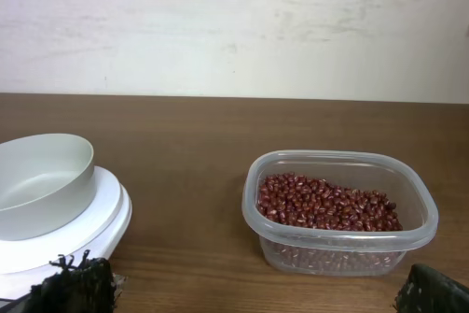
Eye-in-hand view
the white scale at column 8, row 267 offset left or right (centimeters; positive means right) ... -21.1
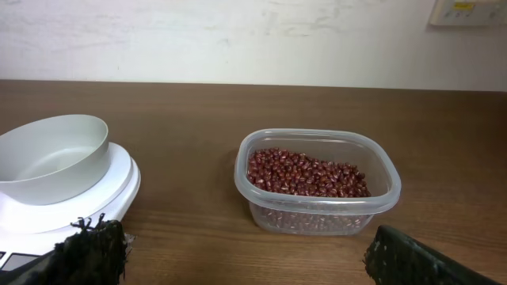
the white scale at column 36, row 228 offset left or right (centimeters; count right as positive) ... -21.1
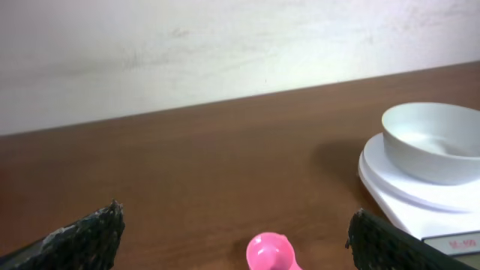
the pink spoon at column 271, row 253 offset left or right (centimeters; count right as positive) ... 3.2
